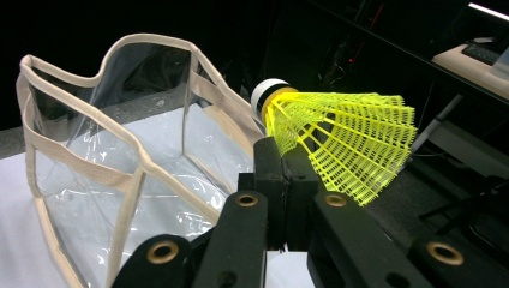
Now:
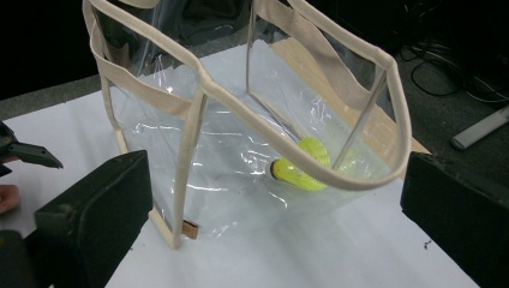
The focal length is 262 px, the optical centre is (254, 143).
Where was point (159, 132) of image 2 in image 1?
[90, 199]
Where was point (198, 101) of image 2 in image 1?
[138, 178]
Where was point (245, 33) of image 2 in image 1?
[181, 100]
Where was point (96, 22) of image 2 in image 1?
[31, 94]
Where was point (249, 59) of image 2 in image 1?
[184, 125]
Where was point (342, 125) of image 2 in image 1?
hidden
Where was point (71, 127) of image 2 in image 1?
out of view
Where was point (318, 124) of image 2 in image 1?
hidden
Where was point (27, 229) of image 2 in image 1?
out of view
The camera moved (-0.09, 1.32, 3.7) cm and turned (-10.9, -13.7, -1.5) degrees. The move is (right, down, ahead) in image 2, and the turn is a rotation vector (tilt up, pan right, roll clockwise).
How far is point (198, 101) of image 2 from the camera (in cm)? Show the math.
In image 1: (138, 178)
Lens distortion: small
Corrected for the turn = (138, 178) rotated by (10.9, 13.7, 1.5) degrees = (207, 125)
Parallax in y = 125 - 101 = 24 px
Pixels from centre = 125 - 143 = -18 px
Depth = (focal length × move down - pixels from centre × move ahead) / parallax = (262 × 1.32 - (-18) × 3.7) / 24 = (345.84 - (-66.6)) / 24 = 412.44 / 24 = 17.2 cm
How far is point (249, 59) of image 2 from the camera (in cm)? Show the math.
In image 1: (184, 125)
Lens distortion: small
Corrected for the turn = (184, 125) rotated by (10.9, 13.7, 1.5) degrees = (248, 74)
Parallax in y = 74 - 59 = 15 px
Pixels from centre = 74 - 143 = -69 px
Depth = (focal length × move down - pixels from centre × move ahead) / parallax = (262 × 1.32 - (-69) × 3.7) / 15 = (345.84 - (-255.3)) / 15 = 601.14 / 15 = 40.1 cm
